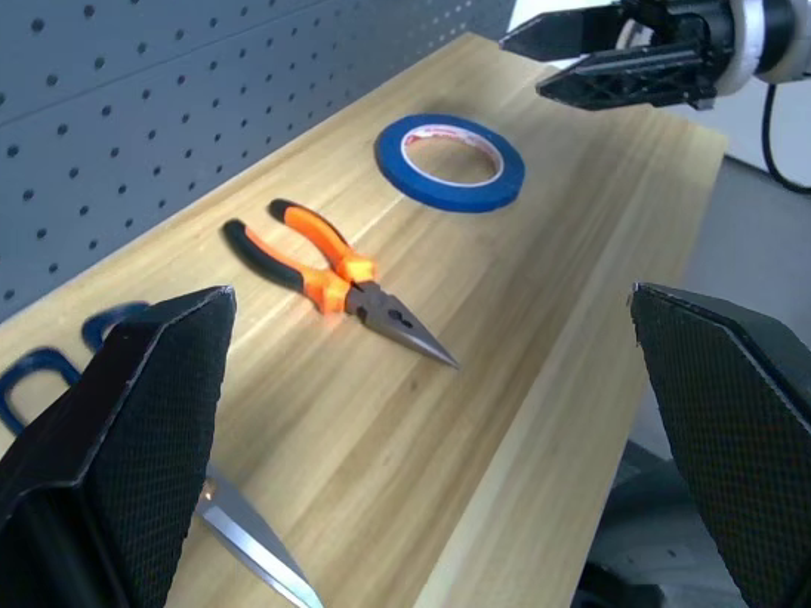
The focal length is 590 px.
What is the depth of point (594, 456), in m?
0.296
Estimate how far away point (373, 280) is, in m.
0.354
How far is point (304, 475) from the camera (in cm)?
26.5
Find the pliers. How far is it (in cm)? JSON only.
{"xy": [345, 289], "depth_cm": 32.8}
